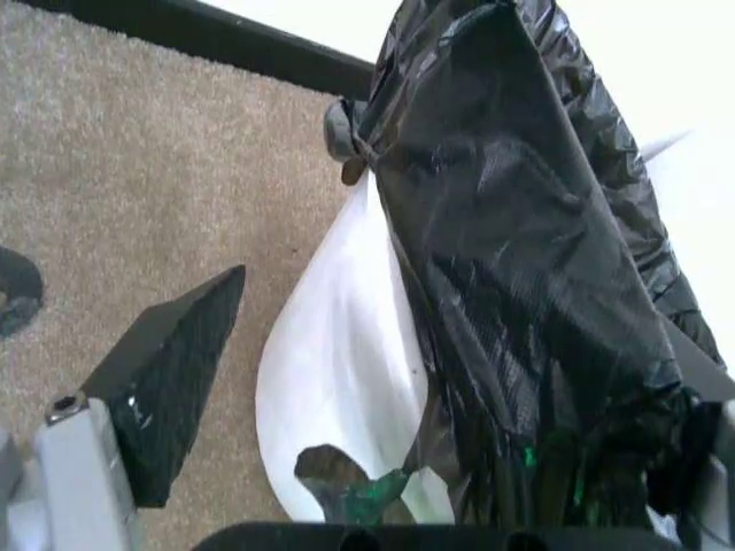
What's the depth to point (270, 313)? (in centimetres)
38.8 cm

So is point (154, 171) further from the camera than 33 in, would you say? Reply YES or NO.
NO

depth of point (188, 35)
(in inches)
15.8 in

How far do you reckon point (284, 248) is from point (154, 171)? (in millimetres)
140 mm

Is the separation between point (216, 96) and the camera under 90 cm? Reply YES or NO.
YES

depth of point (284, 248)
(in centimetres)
41.9 cm

